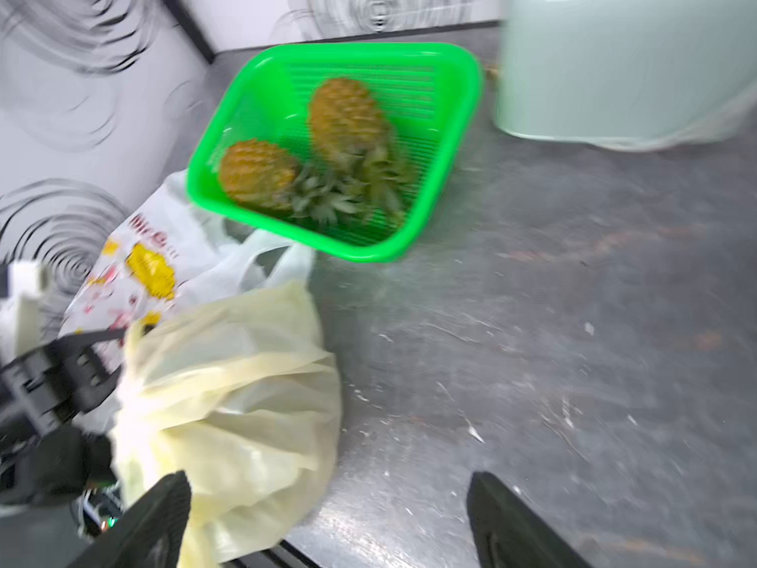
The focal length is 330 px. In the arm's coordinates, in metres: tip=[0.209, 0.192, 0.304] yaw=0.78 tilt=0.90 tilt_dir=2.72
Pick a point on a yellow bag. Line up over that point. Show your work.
Yellow bag: at (230, 397)
Going straight down, the gripper lands at: (448, 446)
Gap right in the picture ≈ -0.123 m
Gap up in the picture ≈ 0.034 m
Picture right, in the arm's axes = (cos(yaw), sin(yaw)) = (cos(0.78), sin(0.78)) = (0.711, 0.703)
Picture up, in the arm's axes = (-sin(yaw), cos(yaw)) = (-0.703, 0.711)
Move = gap right · picture right + gap up · picture up = -0.123 · (0.711, 0.703) + 0.034 · (-0.703, 0.711) = (-0.111, -0.062) m
New position = tip + move = (0.209, 0.192) + (-0.111, -0.062) = (0.098, 0.130) m
Distance to move = √((-0.111)² + (-0.062)²) = 0.127 m
Lined up before moving (within 0.02 m)? 0.127 ≥ 0.02, so no
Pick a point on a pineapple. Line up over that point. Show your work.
Pineapple: at (350, 129)
Going straight down, the gripper lands at: (448, 446)
Gap right in the picture ≈ -0.065 m
Gap up in the picture ≈ 0.333 m
Picture right, in the arm's axes = (cos(yaw), sin(yaw)) = (cos(0.78), sin(0.78)) = (0.711, 0.703)
Picture up, in the arm's axes = (-sin(yaw), cos(yaw)) = (-0.703, 0.711)
Move = gap right · picture right + gap up · picture up = -0.065 · (0.711, 0.703) + 0.333 · (-0.703, 0.711) = (-0.280, 0.191) m
New position = tip + move = (0.209, 0.192) + (-0.280, 0.191) = (-0.071, 0.383) m
Distance to move = √((-0.280)² + 0.191²) = 0.339 m
Lined up before moving (within 0.02 m)? 0.339 ≥ 0.02, so no
